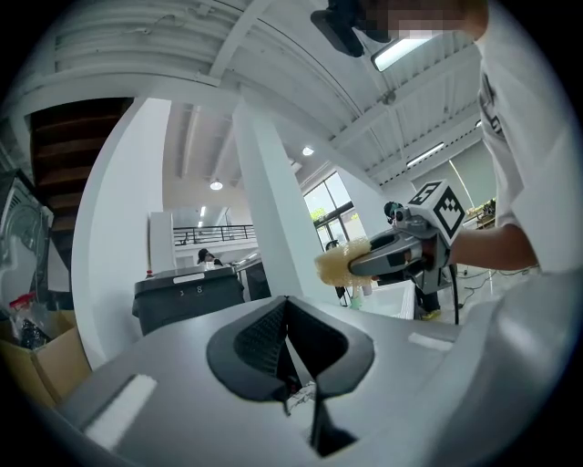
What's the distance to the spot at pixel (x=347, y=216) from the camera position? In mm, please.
5966 mm
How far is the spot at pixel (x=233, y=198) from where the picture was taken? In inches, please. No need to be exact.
218 in
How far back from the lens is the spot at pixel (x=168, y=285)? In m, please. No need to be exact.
0.41 m
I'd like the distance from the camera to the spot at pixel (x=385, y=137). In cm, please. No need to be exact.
216 cm
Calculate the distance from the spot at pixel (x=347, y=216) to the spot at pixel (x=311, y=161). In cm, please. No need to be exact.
291 cm
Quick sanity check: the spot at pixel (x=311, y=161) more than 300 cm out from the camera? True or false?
true
